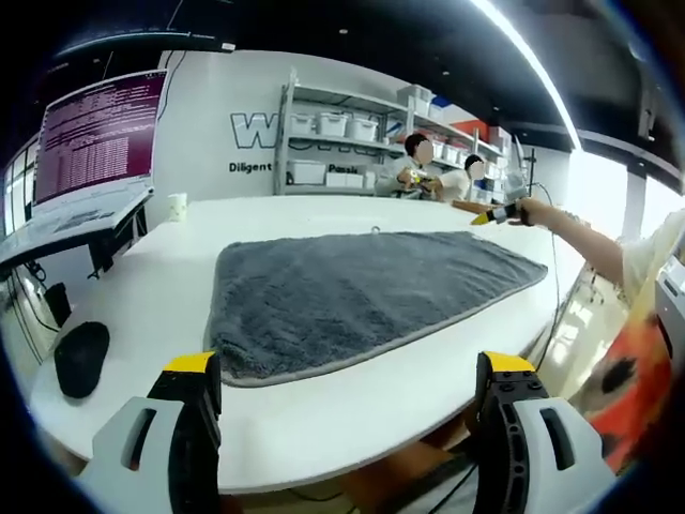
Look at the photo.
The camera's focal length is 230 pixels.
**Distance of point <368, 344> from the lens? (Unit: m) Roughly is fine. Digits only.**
0.20

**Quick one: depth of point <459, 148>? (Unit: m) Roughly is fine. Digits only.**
3.55

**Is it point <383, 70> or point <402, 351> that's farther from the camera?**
point <383, 70>

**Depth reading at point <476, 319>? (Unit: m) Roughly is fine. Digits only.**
0.25

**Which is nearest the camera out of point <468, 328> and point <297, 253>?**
point <468, 328>

